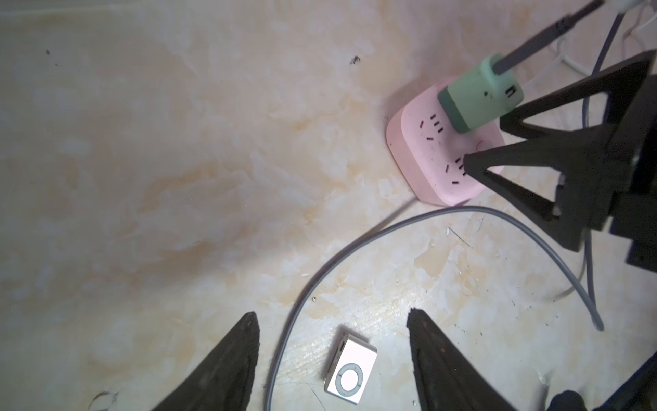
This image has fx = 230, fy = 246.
Question: Estimate how far the pink power strip sits to the left or right of the gripper tips. Report lengths in centimeters. Positive means right.
Answer: +8.1

Question: Advance the TCP 7 cm along its approach direction: would it remain short of the pink power strip? (yes/no)
Answer: Yes

